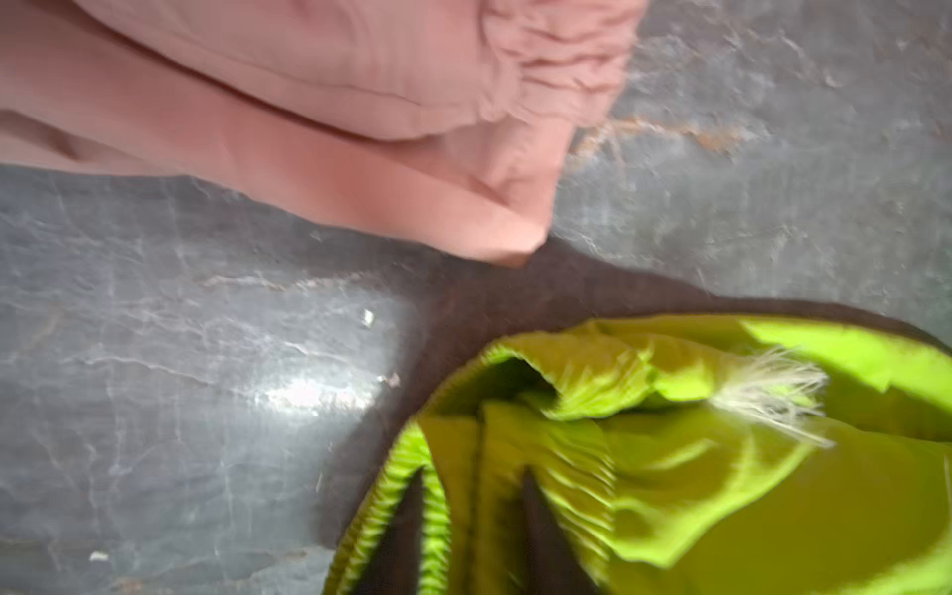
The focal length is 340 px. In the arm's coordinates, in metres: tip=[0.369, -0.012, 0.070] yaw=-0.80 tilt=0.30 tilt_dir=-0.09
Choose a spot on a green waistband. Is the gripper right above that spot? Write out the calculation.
Green waistband: pixel (566, 464)
Where the gripper would land: (437, 377)
Error right in the image ≈ 0.023 m
Error up in the image ≈ 0.012 m (as if seen from straight overhead; perspective puts the point's pixel below the landing spot)
Image right, in the arm's axes = (cos(yaw), sin(yaw)) = (cos(-0.80), sin(-0.80)) = (0.697, -0.717)
Image up, in the arm's axes = (-sin(yaw), cos(yaw)) = (0.717, 0.697)
Move = error right · image right + error up · image up = 0.023 · (0.697, -0.717) + 0.012 · (0.717, 0.697) = (0.025, -0.008) m
New position = tip + move = (0.369, -0.012) + (0.025, -0.008) = (0.394, -0.020) m
Length of the move = √(0.025² + (-0.008)²) = 0.026 m
Lined up (within 0.02 m)? 0.026 ≥ 0.02, so no
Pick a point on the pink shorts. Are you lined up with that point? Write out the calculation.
Pink shorts: pixel (361, 103)
Where the gripper would land: (437, 377)
Error right in the image ≈ -0.023 m
Error up in the image ≈ 0.096 m
Image right, in the arm's axes = (cos(yaw), sin(yaw)) = (cos(-0.80), sin(-0.80)) = (0.697, -0.717)
Image up, in the arm's axes = (-sin(yaw), cos(yaw)) = (0.717, 0.697)
Move = error right · image right + error up · image up = -0.023 · (0.697, -0.717) + 0.096 · (0.717, 0.697) = (0.053, 0.083) m
New position = tip + move = (0.369, -0.012) + (0.053, 0.083) = (0.422, 0.071) m
Length of the move = √(0.053² + 0.083²) = 0.098 m
Lined up (within 0.02 m)? 0.098 ≥ 0.02, so no
